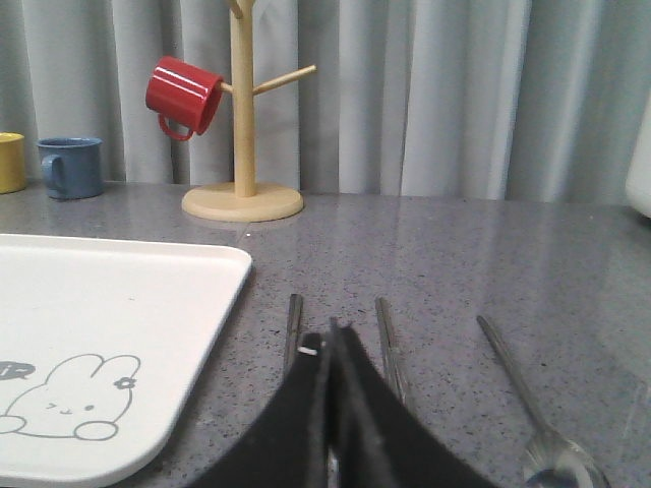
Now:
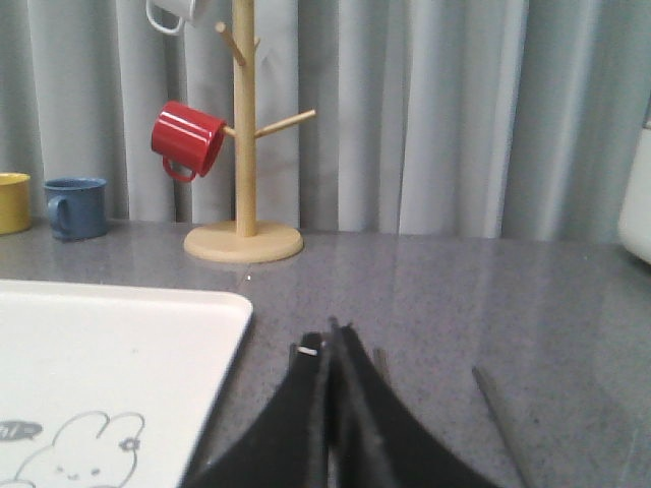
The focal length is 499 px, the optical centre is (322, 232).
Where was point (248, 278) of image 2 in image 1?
[248, 235]
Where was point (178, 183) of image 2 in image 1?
[175, 144]
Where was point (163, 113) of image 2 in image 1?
[158, 68]
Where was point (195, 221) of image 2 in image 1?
[194, 182]
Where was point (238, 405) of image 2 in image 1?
[237, 348]
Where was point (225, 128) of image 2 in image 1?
[222, 84]
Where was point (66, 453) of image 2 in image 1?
[59, 392]
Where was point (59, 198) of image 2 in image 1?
[53, 157]
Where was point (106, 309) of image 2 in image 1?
[101, 261]
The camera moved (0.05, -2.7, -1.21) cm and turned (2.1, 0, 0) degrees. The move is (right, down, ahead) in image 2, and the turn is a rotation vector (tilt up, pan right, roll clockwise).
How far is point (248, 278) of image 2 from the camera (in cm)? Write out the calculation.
Match in image 1: (248, 235)
Lens distortion: small
Without the rotation = (248, 235) rotated by (-2.1, 0, 0) degrees = (248, 253)
Shift in y = 253 − 278 = -25 px
Pixels from centre = 253 − 232 = 21 px
Depth = (focal length × move down − pixels from centre × move ahead) ÷ shift = (499 × (-2.7) − 21 × (-1.21)) ÷ (-25) = (-1347.3 − (-25.41)) ÷ (-25) = -1321.89 ÷ (-25) = 52.9 cm
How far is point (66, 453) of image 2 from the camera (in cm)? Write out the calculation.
Match in image 1: (59, 392)
Lens distortion: small
Without the rotation = (59, 392) rotated by (-2.1, 0, 0) degrees = (56, 412)
Shift in y = 412 − 453 = -41 px
Pixels from centre = 412 − 232 = 180 px
Depth = (focal length × move down − pixels from centre × move ahead) ÷ shift = (499 × (-2.7) − 180 × (-1.21)) ÷ (-41) = (-1347.3 − (-217.8)) ÷ (-41) = -1129.5 ÷ (-41) = 27.5 cm
